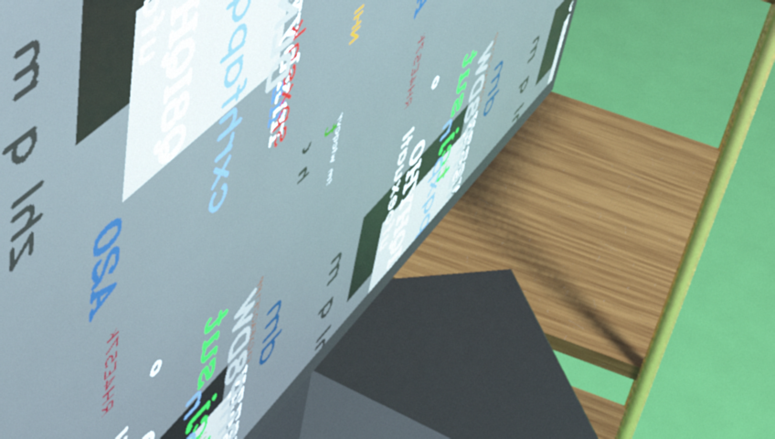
How far away from the viewer does the spot at 433,238 sit?
a) 0.838 m
b) 1.217 m
b
distance camera the spot at 627,44
a) 2.733 m
b) 1.741 m
a
For this image, is the spot at 321,390 less than 2 m away from the camera?
a) No
b) Yes
b
Looking at this photo, would you say the spot at 282,294 is nearer to the camera than the spot at 330,346?
a) No
b) Yes
b
how about the spot at 257,176, is it farther than 0.2 m from the camera
a) No
b) Yes
b
